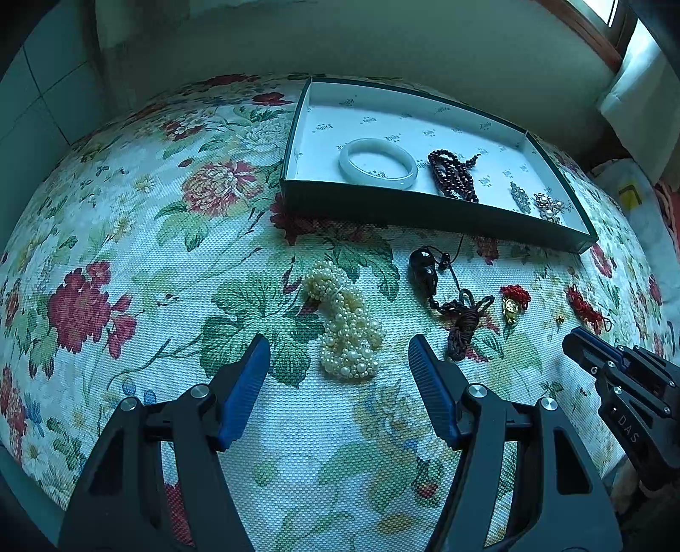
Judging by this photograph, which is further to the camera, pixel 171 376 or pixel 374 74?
pixel 374 74

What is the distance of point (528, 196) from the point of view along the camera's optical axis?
0.240m

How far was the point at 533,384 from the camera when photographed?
135mm

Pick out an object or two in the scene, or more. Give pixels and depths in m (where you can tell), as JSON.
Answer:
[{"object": "white bangle", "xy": [378, 163]}, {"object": "dark green tray", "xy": [425, 214], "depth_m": 0.173}, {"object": "cord", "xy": [463, 331]}]

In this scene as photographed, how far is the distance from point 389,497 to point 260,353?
0.338 ft

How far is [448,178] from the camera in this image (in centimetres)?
20.7

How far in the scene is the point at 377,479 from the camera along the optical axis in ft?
0.341

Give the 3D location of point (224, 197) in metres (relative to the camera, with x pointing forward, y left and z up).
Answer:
(0.183, 0.089, 0.060)

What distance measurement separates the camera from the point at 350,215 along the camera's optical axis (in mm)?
177

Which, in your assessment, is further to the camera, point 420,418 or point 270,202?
point 270,202

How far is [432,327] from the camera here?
151mm

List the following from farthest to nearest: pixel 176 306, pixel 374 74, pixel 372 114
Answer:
pixel 374 74 > pixel 372 114 > pixel 176 306

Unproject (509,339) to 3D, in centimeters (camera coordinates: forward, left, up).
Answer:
(15.2, -11.9, -4.6)

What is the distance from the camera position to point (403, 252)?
6.92 inches

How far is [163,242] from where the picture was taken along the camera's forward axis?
0.517ft

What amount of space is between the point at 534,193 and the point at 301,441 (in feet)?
1.093

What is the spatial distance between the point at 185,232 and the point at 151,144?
0.170 metres

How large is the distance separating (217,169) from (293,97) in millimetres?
214
